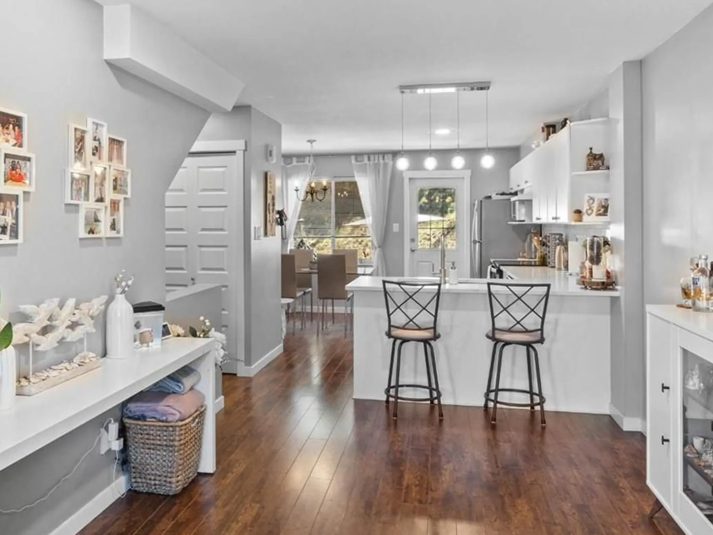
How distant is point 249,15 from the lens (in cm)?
325

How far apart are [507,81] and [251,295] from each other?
2847mm

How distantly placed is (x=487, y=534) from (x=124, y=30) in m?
2.85

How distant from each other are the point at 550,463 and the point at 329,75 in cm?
293

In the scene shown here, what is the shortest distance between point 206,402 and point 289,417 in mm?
1292

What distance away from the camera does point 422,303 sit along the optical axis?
525 cm

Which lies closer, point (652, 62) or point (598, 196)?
point (652, 62)

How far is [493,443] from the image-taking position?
4.32 meters

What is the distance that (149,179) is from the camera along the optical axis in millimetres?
3603

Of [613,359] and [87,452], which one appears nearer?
[87,452]

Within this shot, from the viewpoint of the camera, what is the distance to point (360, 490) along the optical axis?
347cm

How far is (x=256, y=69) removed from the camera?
4444 millimetres

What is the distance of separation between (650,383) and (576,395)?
6.14 feet

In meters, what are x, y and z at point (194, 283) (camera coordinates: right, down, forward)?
(-1.48, 0.14, 5.85)

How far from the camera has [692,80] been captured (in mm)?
3646

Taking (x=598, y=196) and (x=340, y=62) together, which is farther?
(x=598, y=196)

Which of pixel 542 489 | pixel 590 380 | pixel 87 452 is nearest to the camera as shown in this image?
pixel 87 452

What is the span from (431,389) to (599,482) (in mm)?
1486

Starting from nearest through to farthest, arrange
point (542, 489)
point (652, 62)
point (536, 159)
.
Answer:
1. point (542, 489)
2. point (652, 62)
3. point (536, 159)

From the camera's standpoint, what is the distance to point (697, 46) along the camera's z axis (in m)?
3.56

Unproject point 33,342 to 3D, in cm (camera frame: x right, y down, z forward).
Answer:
(-127, 29, 248)

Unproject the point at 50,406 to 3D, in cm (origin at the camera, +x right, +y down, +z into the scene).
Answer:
(-110, 49, 229)

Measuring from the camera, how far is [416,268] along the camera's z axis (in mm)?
9905
